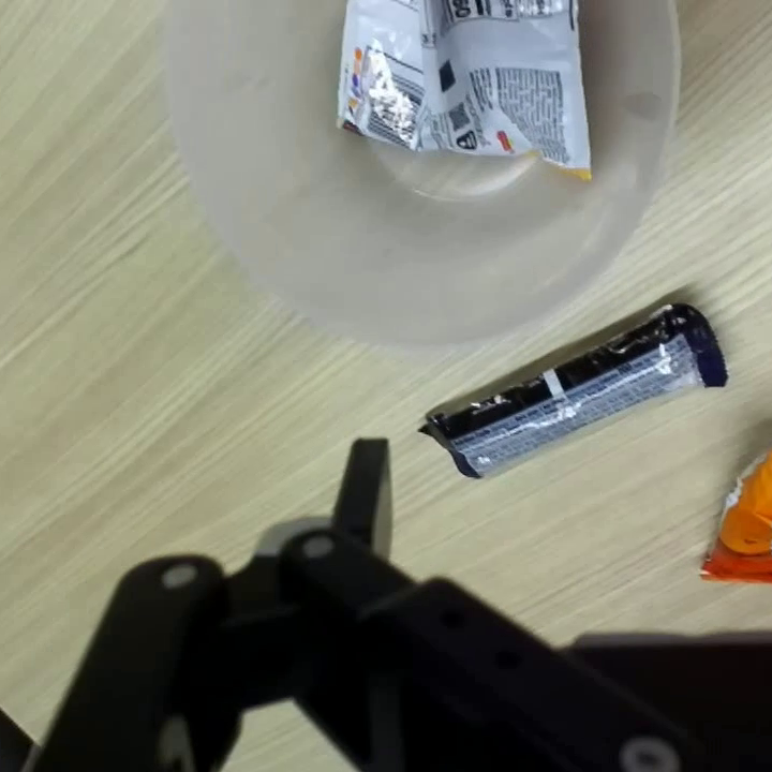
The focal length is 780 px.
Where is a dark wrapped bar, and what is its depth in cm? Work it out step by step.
Location: (583, 395)
Endpoints: (439, 442), (715, 337)
Size in the image = sqrt((715 - 439)^2 + (442 - 337)^2) = 295 px
True size ≈ 15.3 cm
Depth = focal length * true size / size in the image = 780 * 15.3 / 295 = 40.5 cm
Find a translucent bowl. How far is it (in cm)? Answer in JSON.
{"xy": [403, 267], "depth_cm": 38.0}
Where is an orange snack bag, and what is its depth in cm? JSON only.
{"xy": [762, 521], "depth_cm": 36.6}
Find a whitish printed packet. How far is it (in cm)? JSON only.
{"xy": [490, 98], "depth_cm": 34.8}
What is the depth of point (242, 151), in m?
0.353
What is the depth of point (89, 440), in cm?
50.9
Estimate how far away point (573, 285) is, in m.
0.307
